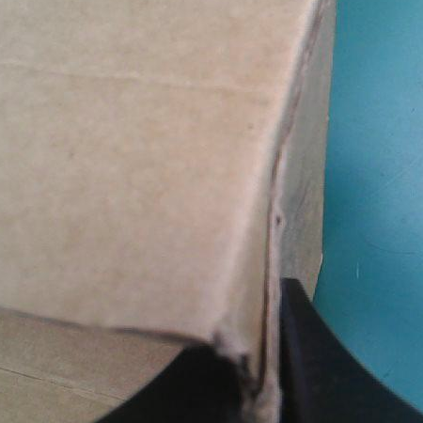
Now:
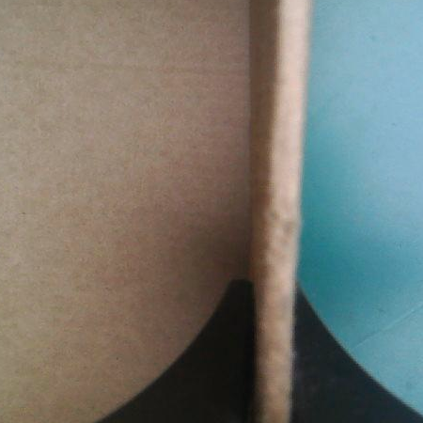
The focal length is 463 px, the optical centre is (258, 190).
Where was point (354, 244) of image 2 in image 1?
[367, 125]
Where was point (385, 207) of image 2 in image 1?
[385, 100]
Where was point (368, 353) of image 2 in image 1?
[379, 194]
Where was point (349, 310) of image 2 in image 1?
[365, 167]
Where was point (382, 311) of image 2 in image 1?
[386, 166]
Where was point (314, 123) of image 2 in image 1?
[339, 56]
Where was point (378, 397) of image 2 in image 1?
on the gripper
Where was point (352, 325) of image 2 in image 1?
[367, 176]
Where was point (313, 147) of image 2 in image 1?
[339, 69]
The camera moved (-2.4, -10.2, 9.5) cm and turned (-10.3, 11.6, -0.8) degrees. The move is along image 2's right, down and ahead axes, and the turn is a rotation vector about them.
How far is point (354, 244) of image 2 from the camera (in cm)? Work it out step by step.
In image 1: (367, 125)
Lens distortion: small
With the camera's turn undone = (367, 125) rotated by (10.3, -11.6, 0.8) degrees = (275, 41)
Disparity in y = 41 - 244 = -203 px
Pixels from centre = 41 - 190 = -149 px
Depth = (focal length * move down - pixels from centre * move ahead) / disparity = (463 * (-10.2) - (-149) * 9.5) / (-203) = (-4722.6 - (-1415.5)) / (-203) = -3307.1 / (-203) = 16.3 cm
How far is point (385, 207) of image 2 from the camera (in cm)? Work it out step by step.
In image 1: (385, 100)
Lens distortion: small
With the camera's turn undone = (385, 100) rotated by (10.3, -11.6, 0.8) degrees = (294, 15)
Disparity in y = 15 - 207 = -192 px
Pixels from centre = 15 - 190 = -175 px
Depth = (focal length * move down - pixels from centre * move ahead) / disparity = (463 * (-10.2) - (-175) * 9.5) / (-192) = (-4722.6 - (-1662.5)) / (-192) = -3060.1 / (-192) = 15.9 cm
